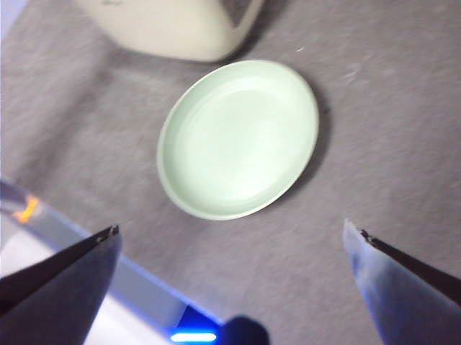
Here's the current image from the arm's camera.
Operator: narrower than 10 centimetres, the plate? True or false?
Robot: False
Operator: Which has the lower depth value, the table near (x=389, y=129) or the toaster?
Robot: table
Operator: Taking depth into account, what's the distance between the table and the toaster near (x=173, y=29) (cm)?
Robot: 27.0
